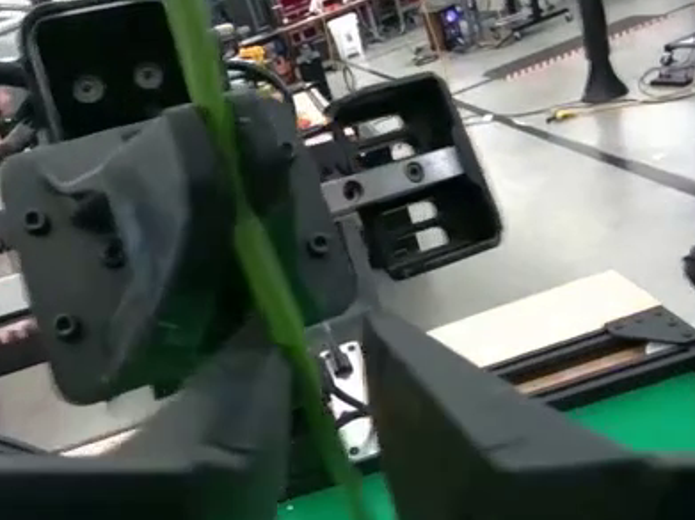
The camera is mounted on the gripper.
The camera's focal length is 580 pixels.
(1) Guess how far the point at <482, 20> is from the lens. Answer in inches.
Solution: Maybe 226.7 inches.
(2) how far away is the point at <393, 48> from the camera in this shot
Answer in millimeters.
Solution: Close to 5801 millimeters.
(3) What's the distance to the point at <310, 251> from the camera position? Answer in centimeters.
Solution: Somewhere near 14.1 centimeters.
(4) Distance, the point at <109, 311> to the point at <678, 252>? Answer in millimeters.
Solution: Straight line: 2380 millimeters.
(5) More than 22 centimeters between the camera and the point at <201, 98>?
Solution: nope
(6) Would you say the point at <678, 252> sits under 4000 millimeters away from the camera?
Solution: yep
